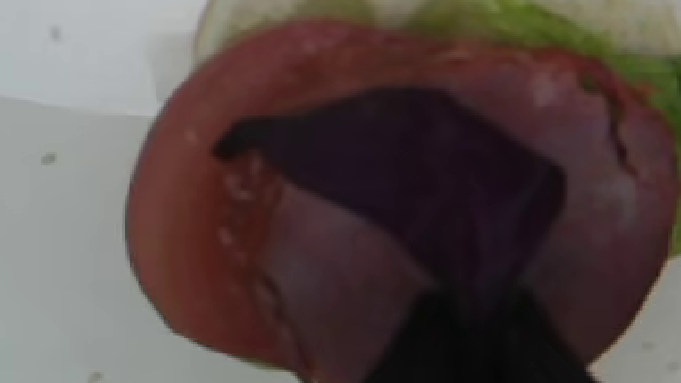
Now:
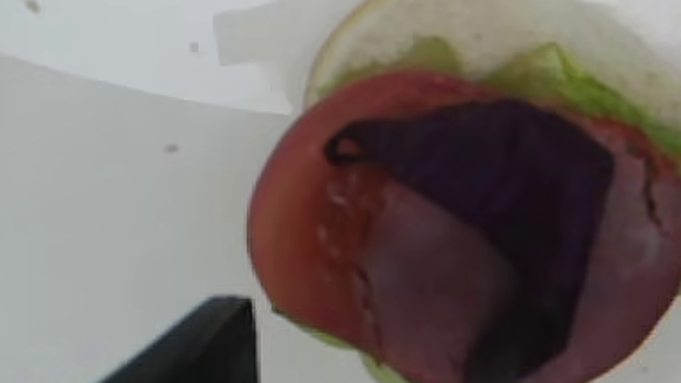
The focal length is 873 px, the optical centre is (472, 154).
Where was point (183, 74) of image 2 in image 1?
[46, 65]
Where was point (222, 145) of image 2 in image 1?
[109, 146]
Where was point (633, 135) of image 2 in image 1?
[589, 66]
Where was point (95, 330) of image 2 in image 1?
out of view
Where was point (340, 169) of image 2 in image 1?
[231, 161]
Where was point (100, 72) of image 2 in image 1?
out of view
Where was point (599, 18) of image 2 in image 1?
out of view
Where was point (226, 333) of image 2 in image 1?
on the gripper
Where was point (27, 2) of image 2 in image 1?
out of view
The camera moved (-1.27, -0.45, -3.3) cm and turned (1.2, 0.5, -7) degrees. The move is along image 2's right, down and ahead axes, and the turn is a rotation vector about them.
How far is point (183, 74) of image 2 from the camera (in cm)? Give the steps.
Match in image 1: (46, 65)
Lens distortion: small
Corrected for the turn = (46, 65) rotated by (-1.2, -0.5, 7) degrees = (51, 31)
Shift in x = 51 − 183 = -132 px
Pixels from centre = 51 − 472 = -421 px
Depth = (focal length × move right − pixels from centre × move ahead) / shift = (873 × (-1.27) − (-421) × (-3.3)) / (-132) = (-1108.71 − 1389.3) / (-132) = -2498.01 / (-132) = 18.9 cm
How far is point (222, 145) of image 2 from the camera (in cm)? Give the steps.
Match in image 1: (109, 146)
Lens distortion: small
Corrected for the turn = (109, 146) rotated by (-1.2, -0.5, 7) degrees = (103, 119)
Shift in x = 103 − 222 = -119 px
Pixels from centre = 103 − 472 = -369 px
Depth = (focal length × move right − pixels from centre × move ahead) / shift = (873 × (-1.27) − (-369) × (-3.3)) / (-119) = (-1108.71 − 1217.7) / (-119) = -2326.41 / (-119) = 19.5 cm
